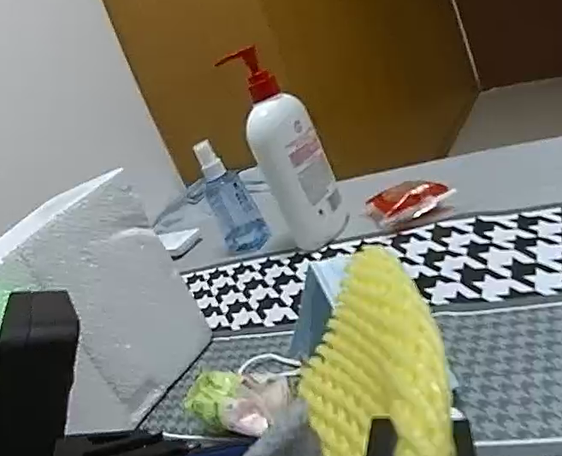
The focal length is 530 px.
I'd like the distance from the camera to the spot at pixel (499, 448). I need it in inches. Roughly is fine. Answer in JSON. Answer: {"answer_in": 8}
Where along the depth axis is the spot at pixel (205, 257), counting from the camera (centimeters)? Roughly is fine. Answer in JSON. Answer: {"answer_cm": 63}
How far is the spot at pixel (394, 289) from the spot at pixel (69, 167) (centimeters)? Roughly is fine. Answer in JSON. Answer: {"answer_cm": 159}
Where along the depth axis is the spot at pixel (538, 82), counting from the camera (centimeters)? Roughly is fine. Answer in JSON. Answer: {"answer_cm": 338}
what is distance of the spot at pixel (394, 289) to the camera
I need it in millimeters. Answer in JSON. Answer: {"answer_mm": 150}
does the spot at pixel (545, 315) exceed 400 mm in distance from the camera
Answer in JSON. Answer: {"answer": false}
